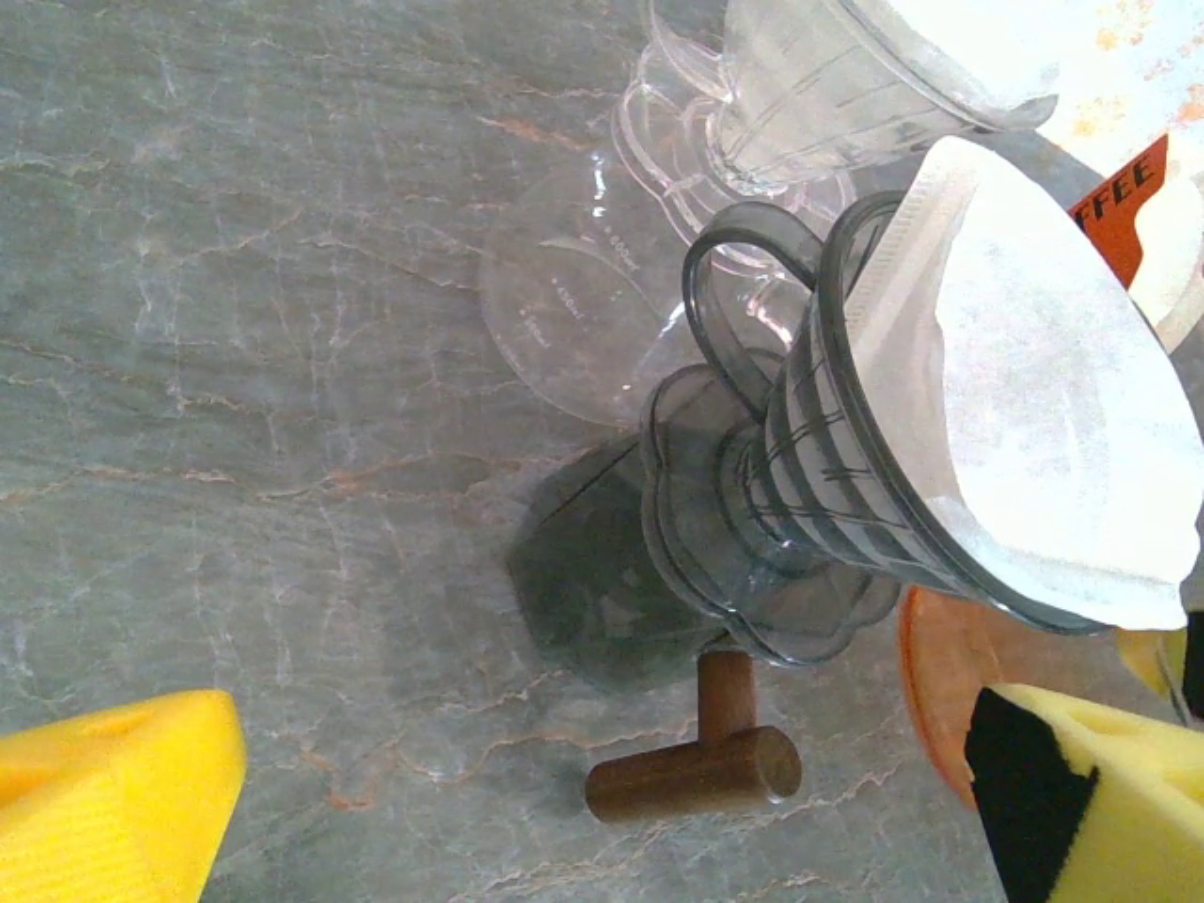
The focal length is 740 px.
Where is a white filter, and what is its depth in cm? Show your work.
Location: (1029, 409)
Edge pixels: (898, 217), (1183, 622)
Span in the image = √((1183 − 898)² + (622 − 217)²) = 495 px
Physical span ≈ 9.3 cm
Depth = focal length × physical span ÷ span in the image = 740 × 9.3 ÷ 495 = 13.9 cm
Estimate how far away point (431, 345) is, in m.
0.296
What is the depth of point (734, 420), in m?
0.216
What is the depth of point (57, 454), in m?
0.219
